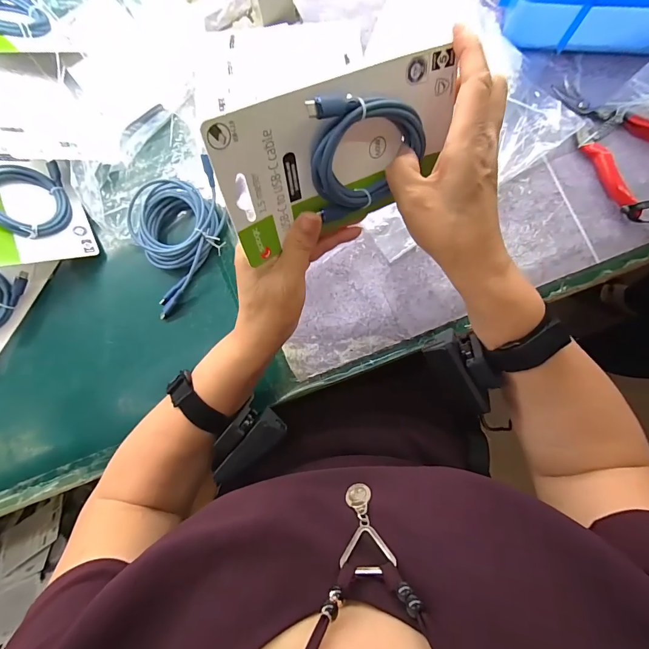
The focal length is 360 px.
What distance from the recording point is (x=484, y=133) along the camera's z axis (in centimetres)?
22.0

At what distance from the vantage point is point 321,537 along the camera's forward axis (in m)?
0.215

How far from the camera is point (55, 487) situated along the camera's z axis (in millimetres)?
385

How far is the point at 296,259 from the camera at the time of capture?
0.853 ft

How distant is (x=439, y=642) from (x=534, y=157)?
0.420m

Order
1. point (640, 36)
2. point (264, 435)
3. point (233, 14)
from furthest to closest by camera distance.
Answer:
1. point (233, 14)
2. point (640, 36)
3. point (264, 435)

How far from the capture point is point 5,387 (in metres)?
0.407

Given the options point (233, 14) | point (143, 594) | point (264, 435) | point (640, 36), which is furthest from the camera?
point (233, 14)

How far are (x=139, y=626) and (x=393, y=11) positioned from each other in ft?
1.878

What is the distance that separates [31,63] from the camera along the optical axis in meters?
0.404

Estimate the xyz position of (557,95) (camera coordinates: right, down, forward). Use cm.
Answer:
(24.6, -24.2, 37.6)

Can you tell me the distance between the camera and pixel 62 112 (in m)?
0.402

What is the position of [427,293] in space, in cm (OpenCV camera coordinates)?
(10.8, -3.2, 37.3)

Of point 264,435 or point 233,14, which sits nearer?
point 264,435

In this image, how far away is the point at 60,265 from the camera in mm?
410

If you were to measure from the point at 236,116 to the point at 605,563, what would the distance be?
29.7 centimetres

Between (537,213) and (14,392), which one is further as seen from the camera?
(14,392)

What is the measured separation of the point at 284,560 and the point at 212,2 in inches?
22.81

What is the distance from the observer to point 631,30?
35.6 cm

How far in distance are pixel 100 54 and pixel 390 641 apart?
1.979 feet

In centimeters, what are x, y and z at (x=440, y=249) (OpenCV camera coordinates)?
(7.8, -5.1, 24.1)

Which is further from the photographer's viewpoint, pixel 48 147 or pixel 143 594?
pixel 48 147

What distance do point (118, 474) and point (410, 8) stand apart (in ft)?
1.861
